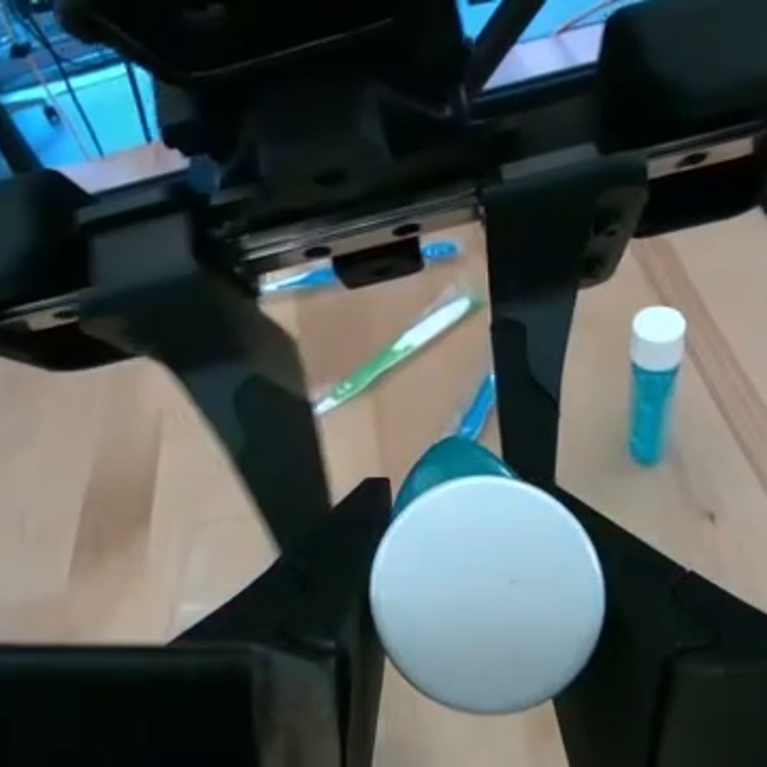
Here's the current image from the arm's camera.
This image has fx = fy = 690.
### How wide must the gripper open to fit around the white cap located at <486, 574>?
2.3 cm

### How far away from the viewer does the white cap located at <486, 574> sit?
6.8 cm

### Please determine how far apart the white cap located at <486, 574> and the small blue bottle located at <657, 322> are.
26.5 cm

